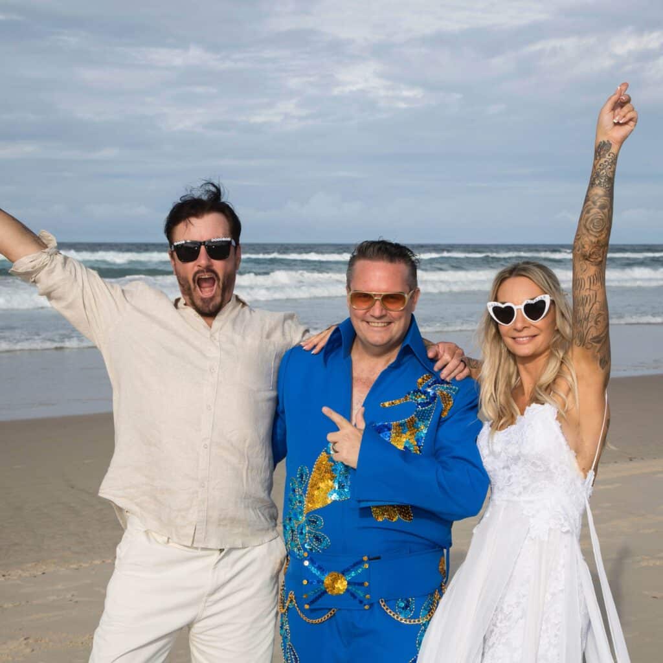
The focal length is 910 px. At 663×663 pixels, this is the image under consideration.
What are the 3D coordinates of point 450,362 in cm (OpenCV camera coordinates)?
(42, 11, 317)

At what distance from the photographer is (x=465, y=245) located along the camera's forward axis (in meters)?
74.1

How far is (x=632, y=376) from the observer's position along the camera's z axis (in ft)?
41.2

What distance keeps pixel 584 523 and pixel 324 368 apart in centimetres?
385

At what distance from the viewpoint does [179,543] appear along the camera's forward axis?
3.15 metres

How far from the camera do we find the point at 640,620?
489 cm

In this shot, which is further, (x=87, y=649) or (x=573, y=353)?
(x=87, y=649)

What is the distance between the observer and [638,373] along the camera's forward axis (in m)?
12.9

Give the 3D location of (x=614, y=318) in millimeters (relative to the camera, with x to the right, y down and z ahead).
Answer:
(6205, -277, 19891)

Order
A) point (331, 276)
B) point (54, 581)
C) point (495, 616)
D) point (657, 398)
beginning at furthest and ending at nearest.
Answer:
point (331, 276)
point (657, 398)
point (54, 581)
point (495, 616)

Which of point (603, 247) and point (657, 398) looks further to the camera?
point (657, 398)

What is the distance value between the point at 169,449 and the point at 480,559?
1123mm

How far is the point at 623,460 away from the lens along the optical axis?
8.13 meters

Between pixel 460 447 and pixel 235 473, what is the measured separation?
0.81 m

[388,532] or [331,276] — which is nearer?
[388,532]

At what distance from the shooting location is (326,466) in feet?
9.96

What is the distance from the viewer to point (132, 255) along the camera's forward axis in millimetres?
34438

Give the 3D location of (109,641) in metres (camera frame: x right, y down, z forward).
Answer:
(-0.76, 1.06, 3.09)

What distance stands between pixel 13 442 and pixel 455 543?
4511 millimetres

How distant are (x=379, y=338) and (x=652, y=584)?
3.20 meters

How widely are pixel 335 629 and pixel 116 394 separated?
3.83 ft

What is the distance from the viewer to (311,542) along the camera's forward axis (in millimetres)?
3006

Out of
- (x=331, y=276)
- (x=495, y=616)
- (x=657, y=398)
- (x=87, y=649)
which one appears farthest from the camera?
(x=331, y=276)
